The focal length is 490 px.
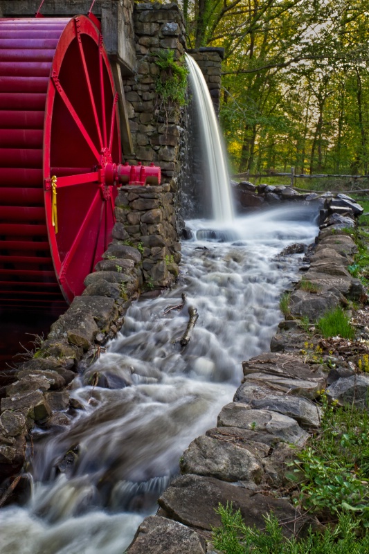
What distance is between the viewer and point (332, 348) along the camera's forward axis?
10.8 ft

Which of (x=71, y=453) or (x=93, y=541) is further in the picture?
(x=71, y=453)

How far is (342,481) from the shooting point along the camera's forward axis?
5.94ft

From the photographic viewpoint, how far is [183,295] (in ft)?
17.4

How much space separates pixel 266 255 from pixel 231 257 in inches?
23.3

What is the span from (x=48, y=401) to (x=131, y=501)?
0.99m

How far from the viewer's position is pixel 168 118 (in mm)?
7281

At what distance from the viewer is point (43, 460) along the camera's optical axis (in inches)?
111

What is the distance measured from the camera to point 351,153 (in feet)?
68.1

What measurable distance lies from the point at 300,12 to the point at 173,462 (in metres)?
16.4

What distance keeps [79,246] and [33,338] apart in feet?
6.16

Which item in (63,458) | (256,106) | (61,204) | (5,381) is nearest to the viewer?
(63,458)

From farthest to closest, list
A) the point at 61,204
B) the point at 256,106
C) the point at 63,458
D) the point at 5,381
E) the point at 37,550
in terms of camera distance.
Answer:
the point at 256,106 → the point at 61,204 → the point at 5,381 → the point at 63,458 → the point at 37,550

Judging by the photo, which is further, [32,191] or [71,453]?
[32,191]

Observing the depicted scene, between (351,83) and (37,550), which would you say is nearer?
(37,550)

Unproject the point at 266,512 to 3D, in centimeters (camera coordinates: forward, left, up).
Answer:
(179, -30, -86)

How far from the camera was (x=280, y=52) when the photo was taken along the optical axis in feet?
53.2

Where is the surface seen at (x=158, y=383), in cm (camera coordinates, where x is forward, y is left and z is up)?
(379, 21, -83)

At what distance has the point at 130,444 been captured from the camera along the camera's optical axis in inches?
118

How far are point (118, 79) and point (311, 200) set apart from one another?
6.30 metres

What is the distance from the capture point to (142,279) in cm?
562

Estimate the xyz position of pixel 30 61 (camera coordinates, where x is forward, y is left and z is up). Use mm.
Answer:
(4602, 1461, 2041)

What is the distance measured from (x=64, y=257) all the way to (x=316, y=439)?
165 inches
